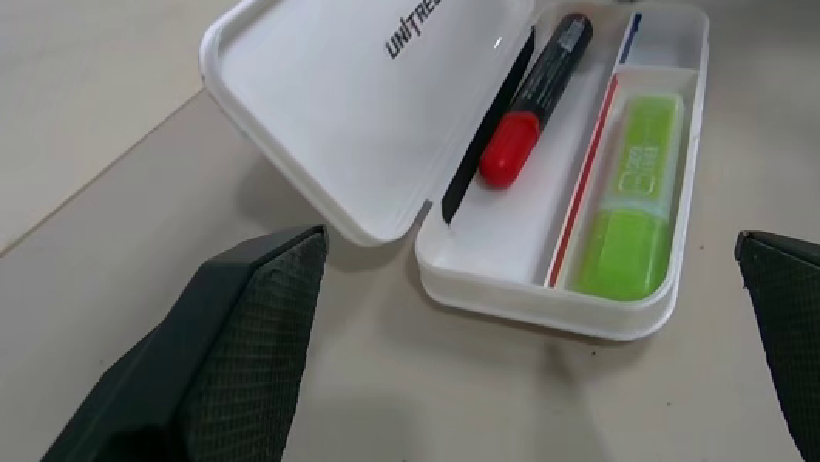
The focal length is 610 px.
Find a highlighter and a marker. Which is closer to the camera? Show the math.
Highlighter: pixel (623, 266), depth ≈ 19.2 cm
Marker: pixel (519, 130), depth ≈ 24.9 cm
Depths: 19.2 < 24.9
Answer: highlighter
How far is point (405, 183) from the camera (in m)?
0.220
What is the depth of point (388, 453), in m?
0.175
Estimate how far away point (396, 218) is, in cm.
20.9
